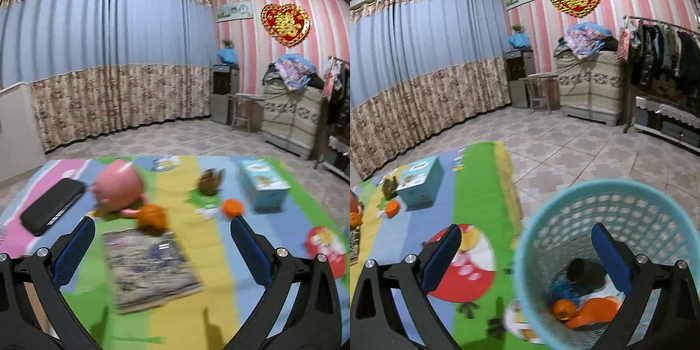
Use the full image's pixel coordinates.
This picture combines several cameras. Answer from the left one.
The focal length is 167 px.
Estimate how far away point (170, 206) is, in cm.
27.6
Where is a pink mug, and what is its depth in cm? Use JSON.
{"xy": [118, 185], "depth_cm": 24.6}
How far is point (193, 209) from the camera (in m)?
0.267
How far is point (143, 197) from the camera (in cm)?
27.4
